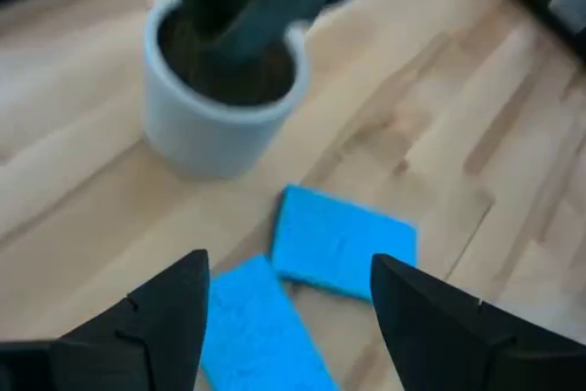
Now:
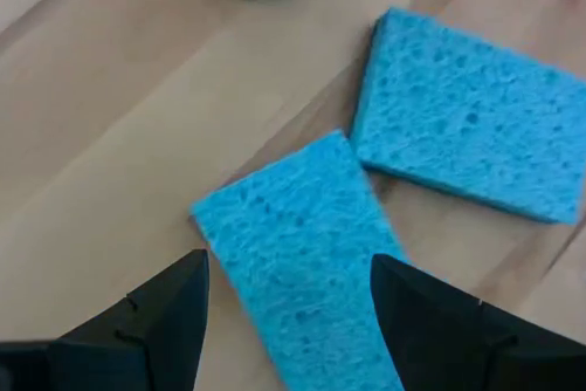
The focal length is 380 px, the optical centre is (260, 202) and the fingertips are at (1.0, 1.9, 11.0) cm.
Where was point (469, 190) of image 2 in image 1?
[346, 287]
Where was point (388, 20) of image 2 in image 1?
[289, 190]
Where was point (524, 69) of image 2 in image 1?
[373, 216]
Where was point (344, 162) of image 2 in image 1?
[267, 274]
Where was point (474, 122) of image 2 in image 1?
[345, 246]
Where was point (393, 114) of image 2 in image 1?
[295, 242]
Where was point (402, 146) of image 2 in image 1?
[302, 262]
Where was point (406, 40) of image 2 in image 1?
[299, 202]
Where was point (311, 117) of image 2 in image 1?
[243, 249]
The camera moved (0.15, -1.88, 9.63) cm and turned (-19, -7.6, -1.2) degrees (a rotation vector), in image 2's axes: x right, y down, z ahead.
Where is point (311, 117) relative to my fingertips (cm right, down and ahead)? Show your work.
Match in image 1: (243, 249)
Lens distortion: small
Corrected for the turn = (243, 249) rotated by (19, 7.6, 1.2) degrees = (294, 122)
Disparity in x = 294 − 311 = -17 px
Pixels from centre = 294 − 260 = 34 px
Depth = (focal length × move right − pixels from centre × move ahead) / disparity = (380 × 0.15 − 34 × 9.63) / (-17) = (57 − 327.42) / (-17) = -270.42 / (-17) = 15.9 cm
Right of the camera = (x − centre x) × depth / focal length = (311 − 260) × 15.9 / 380 = 2.1 cm
Down from the camera = (y − centre y) × depth / focal length = (117 − 202) × 15.9 / 380 = -3.6 cm
Offset = (right, down, depth) − fingertips = (2.1, -3.6, 15.9) − (1.0, 1.9, 11.0) = (1.1, -5.5, 4.9) cm
Between the fingers? no
